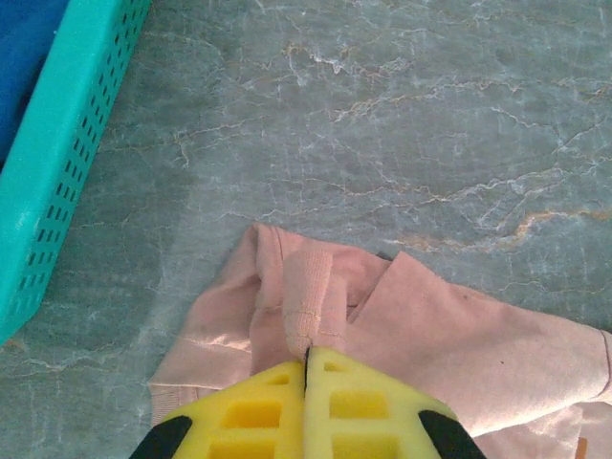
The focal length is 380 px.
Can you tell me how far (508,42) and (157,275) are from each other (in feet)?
0.92

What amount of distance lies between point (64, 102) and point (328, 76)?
0.538 ft

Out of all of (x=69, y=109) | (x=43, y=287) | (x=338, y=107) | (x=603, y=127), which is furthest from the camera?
(x=603, y=127)

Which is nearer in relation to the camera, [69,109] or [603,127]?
[69,109]

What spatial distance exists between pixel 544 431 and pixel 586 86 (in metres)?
0.24

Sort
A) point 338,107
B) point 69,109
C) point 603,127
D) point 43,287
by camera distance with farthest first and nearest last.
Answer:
point 603,127, point 338,107, point 43,287, point 69,109

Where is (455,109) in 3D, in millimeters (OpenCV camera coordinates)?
(103, -81, 249)

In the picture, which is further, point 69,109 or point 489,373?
point 489,373

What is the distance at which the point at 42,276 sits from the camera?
183mm

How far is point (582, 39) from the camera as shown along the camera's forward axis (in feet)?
0.89

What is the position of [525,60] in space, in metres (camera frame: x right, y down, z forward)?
(0.157, -0.119, 0.262)

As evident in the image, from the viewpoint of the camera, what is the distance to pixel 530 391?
200 millimetres

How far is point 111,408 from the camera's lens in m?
0.20

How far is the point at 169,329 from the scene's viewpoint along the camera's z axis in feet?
0.69

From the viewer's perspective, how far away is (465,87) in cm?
25.2

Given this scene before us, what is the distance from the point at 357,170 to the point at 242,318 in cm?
11.2

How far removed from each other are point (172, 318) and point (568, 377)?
22.3 centimetres

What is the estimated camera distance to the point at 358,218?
0.23m

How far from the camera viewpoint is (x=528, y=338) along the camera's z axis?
222 mm

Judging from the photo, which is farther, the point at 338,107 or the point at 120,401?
the point at 338,107

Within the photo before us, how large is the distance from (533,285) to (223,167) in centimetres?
21.3

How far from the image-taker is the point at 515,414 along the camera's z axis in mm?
195

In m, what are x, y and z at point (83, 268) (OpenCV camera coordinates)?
(-0.119, 0.021, 0.205)
